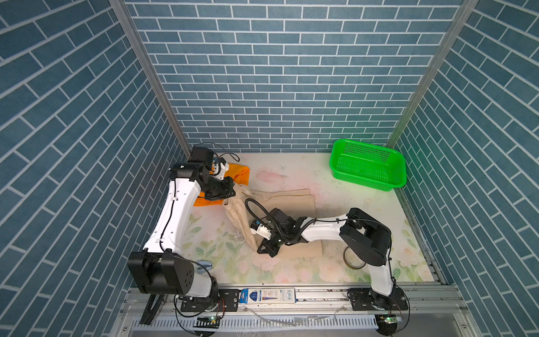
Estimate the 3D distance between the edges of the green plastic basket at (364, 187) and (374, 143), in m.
0.28
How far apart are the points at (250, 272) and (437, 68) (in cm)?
114.7
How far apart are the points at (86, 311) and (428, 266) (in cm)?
118.6
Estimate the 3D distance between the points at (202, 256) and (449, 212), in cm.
100.4
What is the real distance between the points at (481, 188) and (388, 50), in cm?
61.9
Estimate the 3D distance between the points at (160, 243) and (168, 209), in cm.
7.4
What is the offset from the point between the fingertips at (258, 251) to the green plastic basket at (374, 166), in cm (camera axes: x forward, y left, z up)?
32.4, -62.8, 35.9
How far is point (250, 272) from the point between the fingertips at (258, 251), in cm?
8.3
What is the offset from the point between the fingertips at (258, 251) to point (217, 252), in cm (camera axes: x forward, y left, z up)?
1.4, 17.5, -0.9
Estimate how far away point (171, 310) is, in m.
0.73
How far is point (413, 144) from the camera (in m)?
1.03
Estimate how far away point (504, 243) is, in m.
0.61
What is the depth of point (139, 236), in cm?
83.3
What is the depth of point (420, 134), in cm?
98.6
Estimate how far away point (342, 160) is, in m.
1.21
